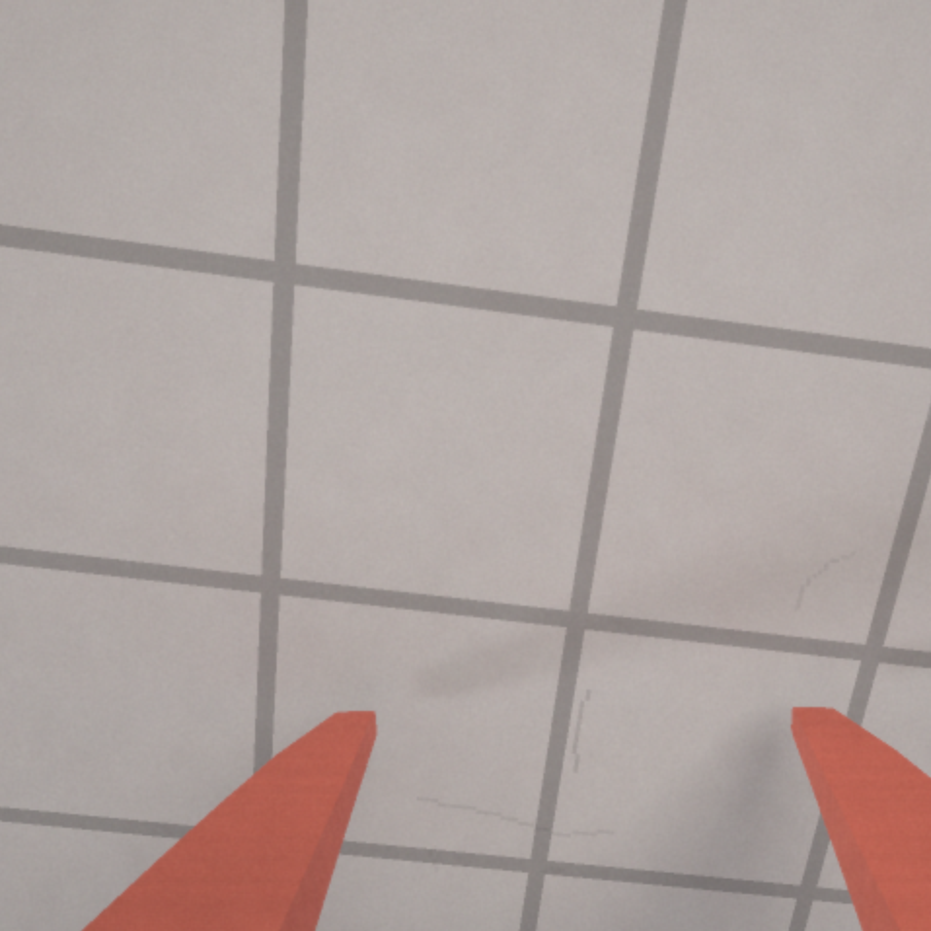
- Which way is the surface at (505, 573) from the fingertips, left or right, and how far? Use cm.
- Estimate: 1.2cm left.
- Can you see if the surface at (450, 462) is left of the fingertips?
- yes
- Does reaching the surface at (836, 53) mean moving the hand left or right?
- I'm going with right.
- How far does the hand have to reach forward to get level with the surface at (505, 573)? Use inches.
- Something like 0.2in.
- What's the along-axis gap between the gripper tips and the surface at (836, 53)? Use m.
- Looks like 0.007m.
